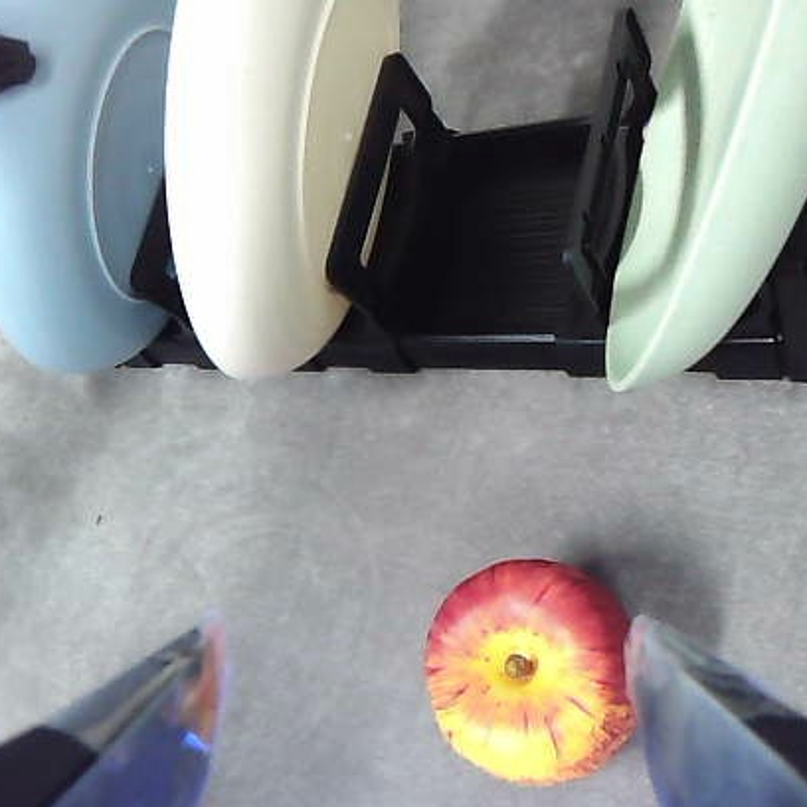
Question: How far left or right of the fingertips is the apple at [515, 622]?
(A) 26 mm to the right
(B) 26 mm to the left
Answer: A

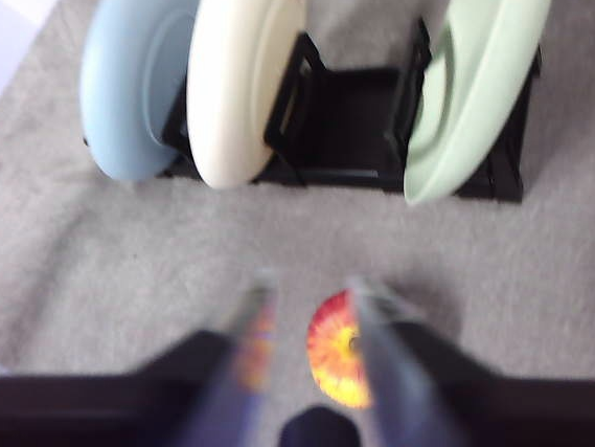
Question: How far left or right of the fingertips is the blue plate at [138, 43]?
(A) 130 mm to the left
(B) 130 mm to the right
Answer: A

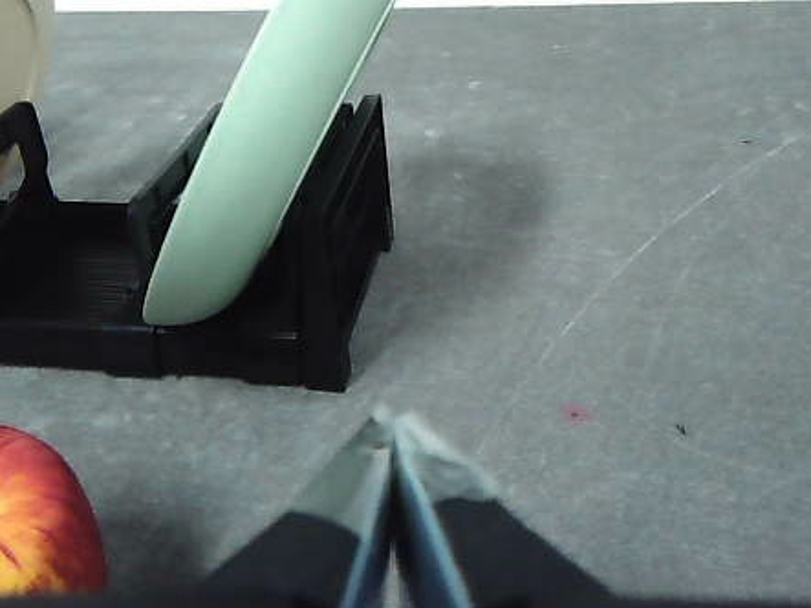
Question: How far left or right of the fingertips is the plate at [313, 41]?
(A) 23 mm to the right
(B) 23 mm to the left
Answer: B

